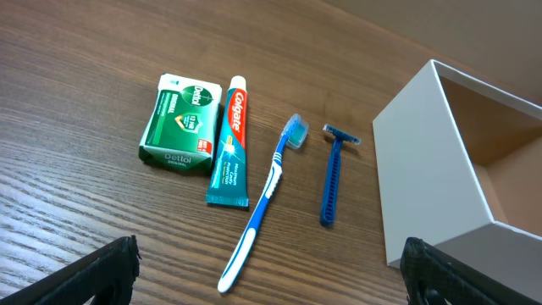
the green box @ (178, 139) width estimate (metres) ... 0.051
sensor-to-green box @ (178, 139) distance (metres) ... 0.216
